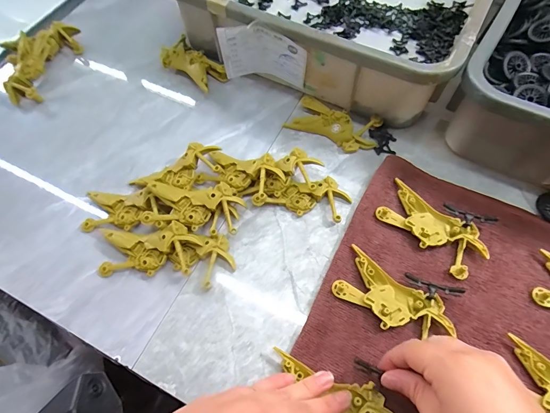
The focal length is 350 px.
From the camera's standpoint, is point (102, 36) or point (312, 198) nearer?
point (312, 198)

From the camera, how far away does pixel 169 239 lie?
32.8 centimetres

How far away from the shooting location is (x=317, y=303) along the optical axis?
30.7cm

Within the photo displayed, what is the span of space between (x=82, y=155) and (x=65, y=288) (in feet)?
0.528

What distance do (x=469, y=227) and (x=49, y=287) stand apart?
0.406m

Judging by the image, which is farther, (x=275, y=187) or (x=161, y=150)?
(x=161, y=150)

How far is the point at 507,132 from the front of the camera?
0.340 m

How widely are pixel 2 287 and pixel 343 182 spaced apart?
35.9 centimetres

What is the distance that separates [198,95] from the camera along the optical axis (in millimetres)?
442

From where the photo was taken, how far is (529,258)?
0.321 meters

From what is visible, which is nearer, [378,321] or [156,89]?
[378,321]

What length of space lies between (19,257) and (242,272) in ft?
0.751

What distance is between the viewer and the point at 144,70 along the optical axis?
0.488 metres

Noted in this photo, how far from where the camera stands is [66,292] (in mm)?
332

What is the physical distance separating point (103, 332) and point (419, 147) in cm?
37.6

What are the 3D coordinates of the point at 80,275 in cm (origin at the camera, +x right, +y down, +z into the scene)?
(-19.1, 6.8, 33.9)

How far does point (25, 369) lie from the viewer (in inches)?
14.54

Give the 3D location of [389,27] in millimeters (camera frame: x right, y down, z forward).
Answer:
(159, -248, 481)

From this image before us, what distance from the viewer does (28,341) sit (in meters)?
0.413

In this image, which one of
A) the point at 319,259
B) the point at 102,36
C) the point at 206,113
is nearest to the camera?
the point at 319,259

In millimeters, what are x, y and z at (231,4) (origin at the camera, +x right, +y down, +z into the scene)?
(-47, -217, 373)

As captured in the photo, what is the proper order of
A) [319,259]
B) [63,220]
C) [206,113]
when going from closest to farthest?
[319,259], [63,220], [206,113]

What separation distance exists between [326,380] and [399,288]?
10.1 cm
